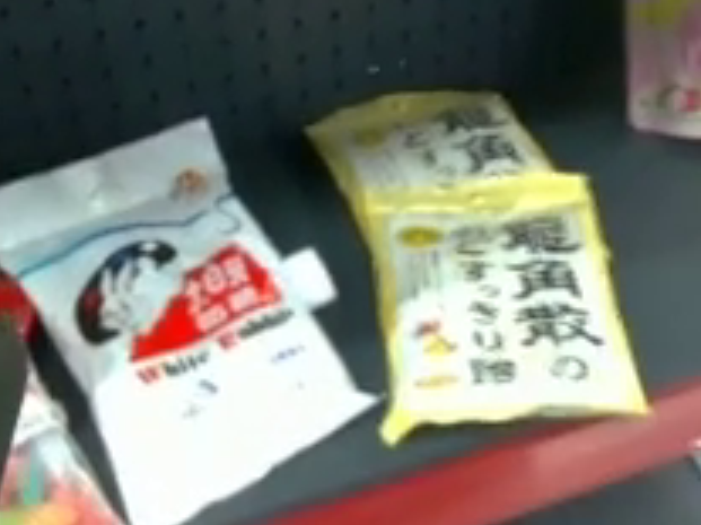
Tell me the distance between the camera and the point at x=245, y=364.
22.0 inches
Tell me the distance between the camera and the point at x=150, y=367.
21.7 inches
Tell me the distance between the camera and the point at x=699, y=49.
28.2 inches
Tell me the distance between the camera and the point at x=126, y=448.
21.0 inches
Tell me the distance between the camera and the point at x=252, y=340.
22.3 inches
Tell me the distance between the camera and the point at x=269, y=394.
21.7 inches
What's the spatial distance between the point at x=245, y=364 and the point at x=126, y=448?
2.8 inches
